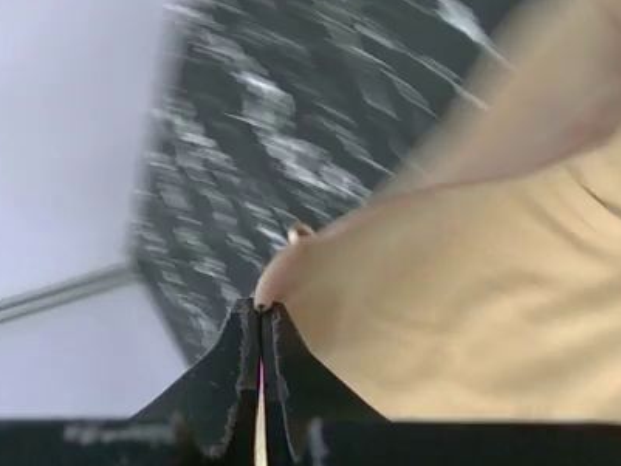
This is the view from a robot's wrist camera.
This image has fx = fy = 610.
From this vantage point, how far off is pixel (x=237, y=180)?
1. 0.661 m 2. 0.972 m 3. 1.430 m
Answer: 1. 0.661 m
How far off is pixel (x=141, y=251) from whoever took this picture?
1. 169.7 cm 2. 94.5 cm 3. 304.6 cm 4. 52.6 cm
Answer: 2. 94.5 cm
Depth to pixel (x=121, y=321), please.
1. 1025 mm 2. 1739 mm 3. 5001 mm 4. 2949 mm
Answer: 1. 1025 mm
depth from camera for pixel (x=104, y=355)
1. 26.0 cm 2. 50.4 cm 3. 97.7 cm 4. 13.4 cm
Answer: 3. 97.7 cm
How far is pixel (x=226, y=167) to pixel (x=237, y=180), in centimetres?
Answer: 2.2 cm
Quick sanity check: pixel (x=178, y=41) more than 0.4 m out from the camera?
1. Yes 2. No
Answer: 1. Yes
